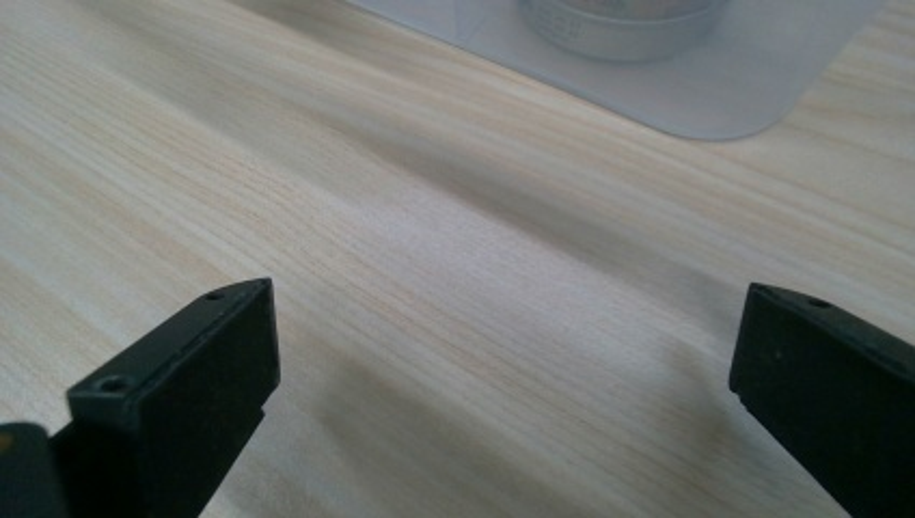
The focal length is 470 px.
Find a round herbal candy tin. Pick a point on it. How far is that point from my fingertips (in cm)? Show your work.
Where the fingertips would meet: pixel (493, 286), depth ~ 11.2 cm
Round herbal candy tin: pixel (607, 29), depth ~ 14.4 cm
Ahead = object depth - fingertip depth = 14.4 - 11.2 = 3.2 cm
Right of the fingertips ~ 3.8 cm
Down from the fingertips ~ -7.7 cm
Distance = sqrt(ahead**2 + right**2 + down**2) = sqrt(3.2**2 + 3.8**2 + (-7.7)**2) = 9.2 cm
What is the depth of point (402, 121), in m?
0.135
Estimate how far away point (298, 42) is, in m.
0.151
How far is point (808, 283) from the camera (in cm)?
11.0
